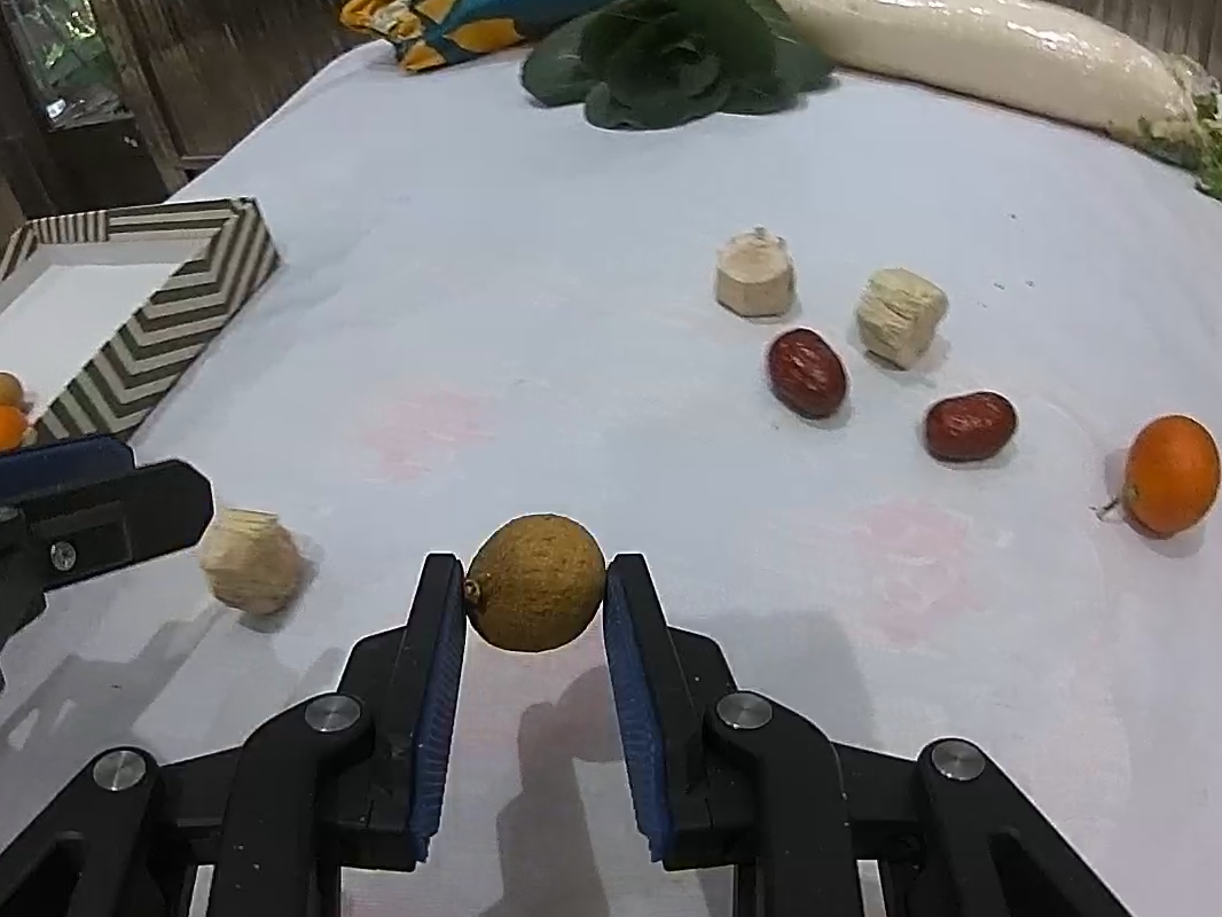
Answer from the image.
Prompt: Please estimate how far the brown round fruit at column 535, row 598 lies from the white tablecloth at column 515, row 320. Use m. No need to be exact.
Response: That's roughly 0.16 m.

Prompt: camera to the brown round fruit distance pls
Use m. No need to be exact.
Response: The brown round fruit sits about 0.11 m away.

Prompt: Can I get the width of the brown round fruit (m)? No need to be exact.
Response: Probably around 0.02 m.

